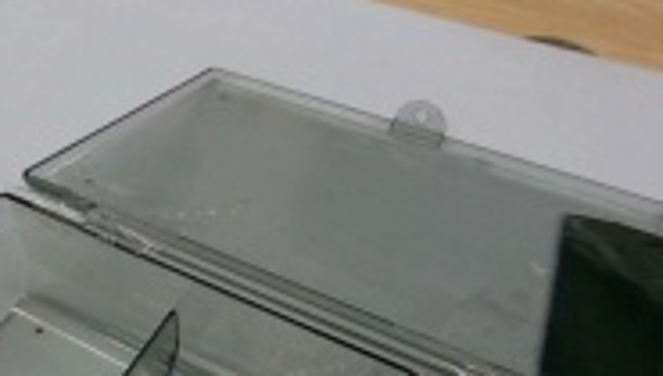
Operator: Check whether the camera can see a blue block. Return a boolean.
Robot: False
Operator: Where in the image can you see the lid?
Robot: (331,209)
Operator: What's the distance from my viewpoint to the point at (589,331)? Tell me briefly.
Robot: Seen from the camera, the point at (589,331) lies at a depth of 9.6 cm.
